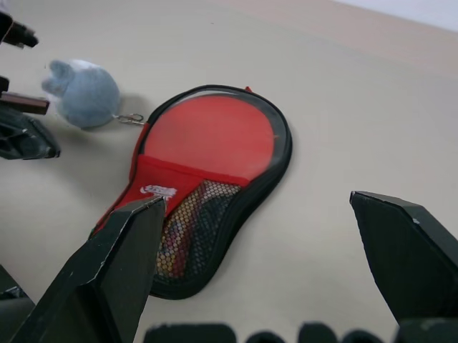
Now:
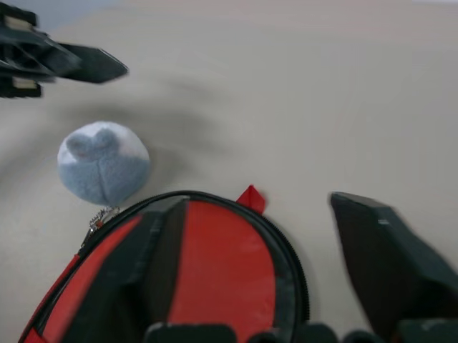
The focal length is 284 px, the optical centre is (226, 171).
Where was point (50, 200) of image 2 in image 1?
hidden
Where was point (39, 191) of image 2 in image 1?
hidden
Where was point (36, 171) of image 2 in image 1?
hidden
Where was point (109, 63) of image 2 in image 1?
moved
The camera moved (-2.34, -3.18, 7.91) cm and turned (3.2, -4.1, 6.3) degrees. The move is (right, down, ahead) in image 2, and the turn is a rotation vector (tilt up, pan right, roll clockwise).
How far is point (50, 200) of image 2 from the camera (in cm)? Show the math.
Match in image 1: hidden, so can't triangulate
Estimated depth ≈ 27.3 cm
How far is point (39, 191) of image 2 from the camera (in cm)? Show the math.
Match in image 1: hidden, so can't triangulate
Estimated depth ≈ 28.1 cm
